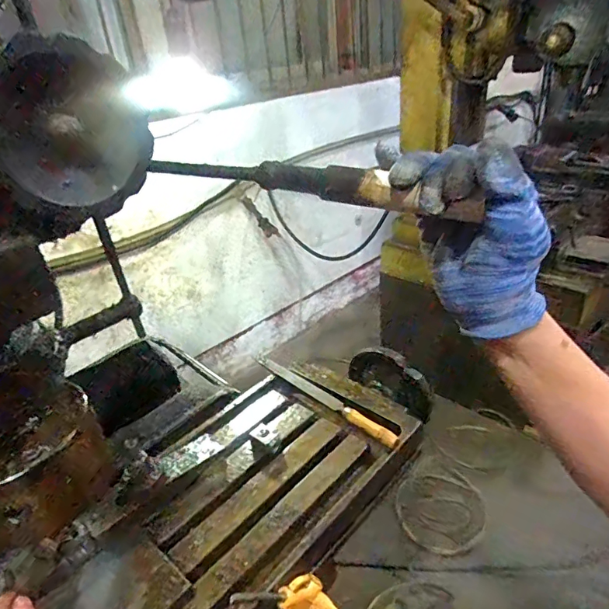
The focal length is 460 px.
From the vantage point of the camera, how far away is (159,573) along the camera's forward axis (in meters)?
0.456

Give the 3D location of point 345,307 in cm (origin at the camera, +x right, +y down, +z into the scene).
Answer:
(23.2, 1.5, 262.6)

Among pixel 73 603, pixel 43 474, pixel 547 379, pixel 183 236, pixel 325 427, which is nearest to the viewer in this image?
pixel 547 379

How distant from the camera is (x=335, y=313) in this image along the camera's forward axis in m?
2.559

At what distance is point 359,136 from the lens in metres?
2.321

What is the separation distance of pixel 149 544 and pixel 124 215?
134.0 centimetres

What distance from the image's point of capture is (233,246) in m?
1.936

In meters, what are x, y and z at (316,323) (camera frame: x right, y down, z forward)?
(0.064, 0.102, 2.469)

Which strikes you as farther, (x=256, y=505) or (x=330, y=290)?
(x=330, y=290)

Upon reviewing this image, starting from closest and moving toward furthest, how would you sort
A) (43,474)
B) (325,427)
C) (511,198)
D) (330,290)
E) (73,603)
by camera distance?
1. (511,198)
2. (73,603)
3. (43,474)
4. (325,427)
5. (330,290)

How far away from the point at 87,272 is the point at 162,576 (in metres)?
1.277

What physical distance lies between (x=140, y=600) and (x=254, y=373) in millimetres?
1828

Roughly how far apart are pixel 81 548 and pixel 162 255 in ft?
4.624

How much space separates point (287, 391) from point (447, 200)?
498 millimetres

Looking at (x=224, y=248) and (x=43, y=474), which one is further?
(x=224, y=248)

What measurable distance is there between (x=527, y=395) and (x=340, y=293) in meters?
2.235

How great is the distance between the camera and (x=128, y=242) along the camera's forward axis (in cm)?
165.8

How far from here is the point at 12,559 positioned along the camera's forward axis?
0.422m

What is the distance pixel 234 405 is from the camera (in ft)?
2.216

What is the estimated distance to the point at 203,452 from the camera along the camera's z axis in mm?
552

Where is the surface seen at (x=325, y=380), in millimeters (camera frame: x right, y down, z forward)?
(31, 116, 706)

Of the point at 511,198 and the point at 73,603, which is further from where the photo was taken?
the point at 73,603

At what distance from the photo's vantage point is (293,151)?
2.346 metres
